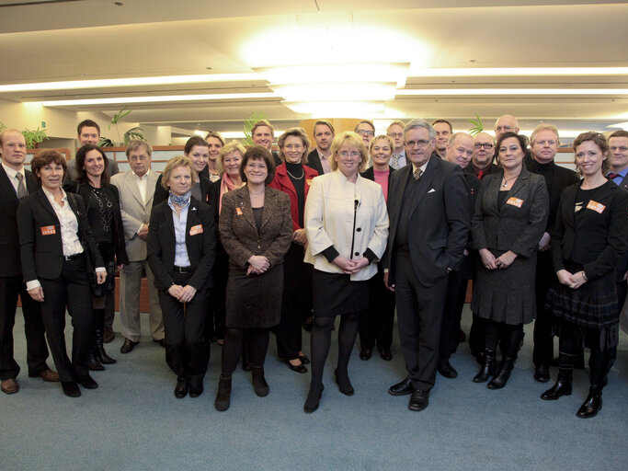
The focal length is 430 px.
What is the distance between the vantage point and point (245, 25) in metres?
6.27

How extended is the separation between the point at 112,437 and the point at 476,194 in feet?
8.87

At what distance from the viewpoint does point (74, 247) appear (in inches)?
104

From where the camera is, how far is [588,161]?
8.23 feet

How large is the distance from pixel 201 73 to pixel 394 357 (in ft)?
25.9

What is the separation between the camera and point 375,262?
2677mm

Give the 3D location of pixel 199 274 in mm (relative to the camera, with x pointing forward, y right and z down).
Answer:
(2661, -714, 245)

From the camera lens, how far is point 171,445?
7.37ft

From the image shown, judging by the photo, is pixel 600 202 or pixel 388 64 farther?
pixel 388 64

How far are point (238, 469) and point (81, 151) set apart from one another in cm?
235

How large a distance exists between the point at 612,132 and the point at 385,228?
1776 millimetres

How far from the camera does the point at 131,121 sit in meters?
16.1

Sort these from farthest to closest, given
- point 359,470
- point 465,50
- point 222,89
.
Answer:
point 222,89 > point 465,50 > point 359,470

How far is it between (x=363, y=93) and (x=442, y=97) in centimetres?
386

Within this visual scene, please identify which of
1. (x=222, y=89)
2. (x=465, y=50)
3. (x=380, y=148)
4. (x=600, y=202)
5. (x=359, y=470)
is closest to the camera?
(x=359, y=470)

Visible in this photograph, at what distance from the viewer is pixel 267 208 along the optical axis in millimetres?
2598

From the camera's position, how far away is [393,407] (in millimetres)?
2637

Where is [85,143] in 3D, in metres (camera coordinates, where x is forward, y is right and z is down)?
(3.65, -1.97, -0.80)

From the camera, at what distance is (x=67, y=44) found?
7.11 meters

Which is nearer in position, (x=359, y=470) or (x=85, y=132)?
(x=359, y=470)

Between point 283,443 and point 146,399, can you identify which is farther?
point 146,399

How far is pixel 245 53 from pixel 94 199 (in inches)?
220

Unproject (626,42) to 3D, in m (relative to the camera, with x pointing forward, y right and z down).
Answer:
(6.74, 4.89, -3.02)
